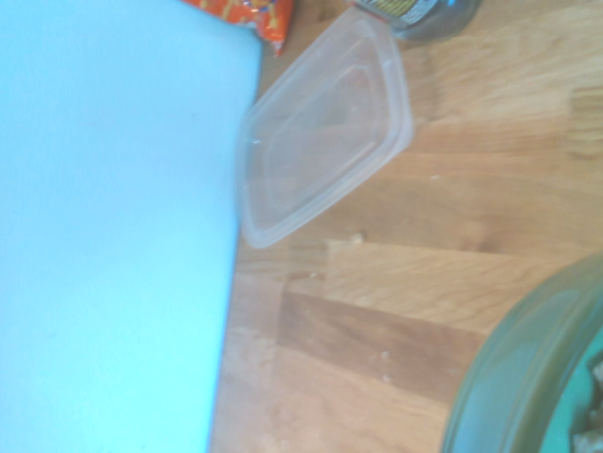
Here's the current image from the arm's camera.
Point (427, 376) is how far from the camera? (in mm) It's roughly 377 millimetres from the lens.
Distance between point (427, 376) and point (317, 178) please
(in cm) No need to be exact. Somewhere around 19 centimetres.
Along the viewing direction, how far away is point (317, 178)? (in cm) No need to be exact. Point (317, 178) sits about 49 centimetres away.
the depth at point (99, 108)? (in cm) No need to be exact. 50 centimetres.
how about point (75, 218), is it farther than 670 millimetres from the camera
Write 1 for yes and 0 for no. 0
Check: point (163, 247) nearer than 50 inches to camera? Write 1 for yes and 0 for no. 1
